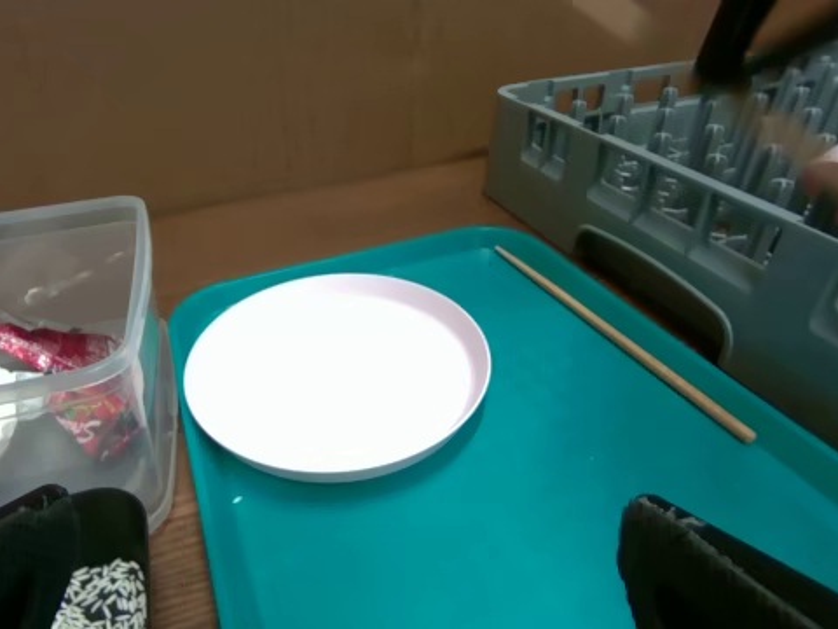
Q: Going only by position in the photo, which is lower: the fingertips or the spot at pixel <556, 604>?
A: the spot at pixel <556, 604>
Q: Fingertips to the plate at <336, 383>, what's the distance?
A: 26.1cm
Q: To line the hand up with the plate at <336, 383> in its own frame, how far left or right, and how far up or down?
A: left: 0.9cm, down: 12.2cm
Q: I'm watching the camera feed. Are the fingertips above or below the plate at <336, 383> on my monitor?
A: below
